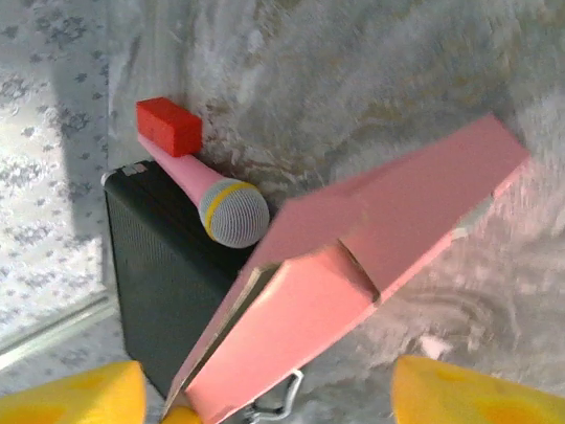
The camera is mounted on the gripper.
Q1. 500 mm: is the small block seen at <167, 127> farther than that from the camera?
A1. no

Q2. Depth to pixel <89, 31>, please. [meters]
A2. I'd estimate 0.426 m.

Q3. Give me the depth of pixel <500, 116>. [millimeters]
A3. 193 mm from the camera.

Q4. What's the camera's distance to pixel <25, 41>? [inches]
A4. Roughly 15.3 in.

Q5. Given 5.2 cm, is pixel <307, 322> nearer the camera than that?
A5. no

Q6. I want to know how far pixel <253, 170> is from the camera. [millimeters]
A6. It's roughly 329 mm from the lens.

